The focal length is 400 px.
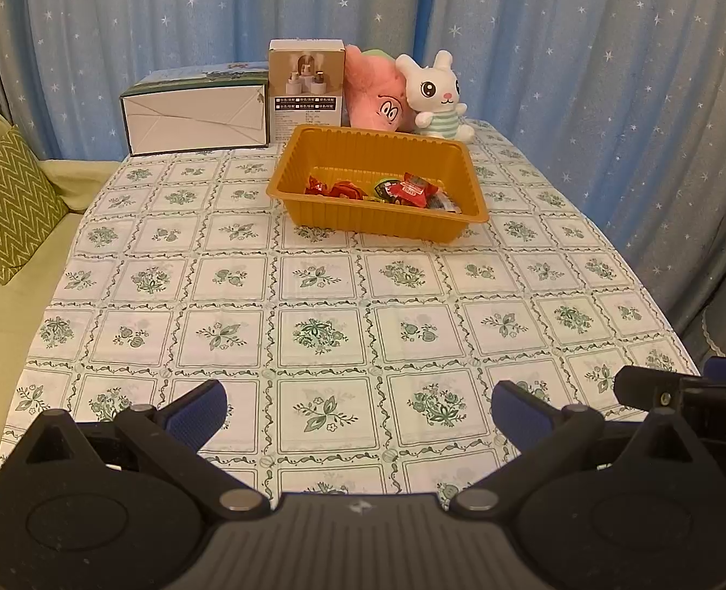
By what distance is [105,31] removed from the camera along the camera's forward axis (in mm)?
778

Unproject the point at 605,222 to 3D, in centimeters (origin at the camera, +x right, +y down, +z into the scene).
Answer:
(77.2, -22.5, 110.7)

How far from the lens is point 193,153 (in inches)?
25.43

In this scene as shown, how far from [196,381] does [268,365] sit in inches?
2.75

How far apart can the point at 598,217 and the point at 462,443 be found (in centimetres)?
106.2

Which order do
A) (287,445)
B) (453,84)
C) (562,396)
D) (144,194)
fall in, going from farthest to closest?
1. (453,84)
2. (144,194)
3. (562,396)
4. (287,445)

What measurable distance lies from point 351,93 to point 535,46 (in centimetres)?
50.1

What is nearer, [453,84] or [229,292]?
[229,292]

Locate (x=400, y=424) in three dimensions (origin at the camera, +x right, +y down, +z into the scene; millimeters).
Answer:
(32, 111, 334)

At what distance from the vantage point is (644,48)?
68.0 centimetres

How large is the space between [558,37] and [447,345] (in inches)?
32.97

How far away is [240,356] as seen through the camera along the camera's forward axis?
0.370 meters

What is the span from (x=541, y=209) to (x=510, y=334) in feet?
0.961

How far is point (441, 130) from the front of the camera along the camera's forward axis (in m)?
0.687

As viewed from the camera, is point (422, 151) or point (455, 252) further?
point (422, 151)

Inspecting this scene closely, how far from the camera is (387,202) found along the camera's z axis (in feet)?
1.831

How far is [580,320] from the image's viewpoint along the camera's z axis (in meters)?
0.437

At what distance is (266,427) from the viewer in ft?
1.055

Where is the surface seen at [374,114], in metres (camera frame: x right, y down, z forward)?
(0.021, -0.322, 0.673)

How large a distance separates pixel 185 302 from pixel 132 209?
224 mm

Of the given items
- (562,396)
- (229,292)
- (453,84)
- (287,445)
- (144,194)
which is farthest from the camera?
(453,84)

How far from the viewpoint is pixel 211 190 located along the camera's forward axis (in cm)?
56.4

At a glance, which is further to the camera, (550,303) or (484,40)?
(484,40)
